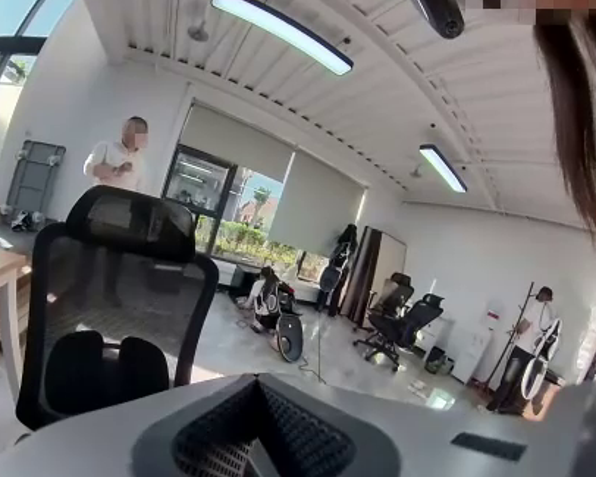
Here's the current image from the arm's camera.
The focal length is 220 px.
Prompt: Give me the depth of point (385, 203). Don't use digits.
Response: sixteen feet

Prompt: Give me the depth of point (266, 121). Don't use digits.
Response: eleven feet

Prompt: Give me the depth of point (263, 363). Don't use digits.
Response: six feet

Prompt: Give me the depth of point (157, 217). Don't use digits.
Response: two feet

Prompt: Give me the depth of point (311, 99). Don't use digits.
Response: ten feet

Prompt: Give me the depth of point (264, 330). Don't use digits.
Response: eight feet

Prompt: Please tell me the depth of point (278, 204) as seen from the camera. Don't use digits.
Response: thirteen feet

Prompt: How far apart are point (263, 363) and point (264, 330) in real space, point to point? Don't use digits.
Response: two feet

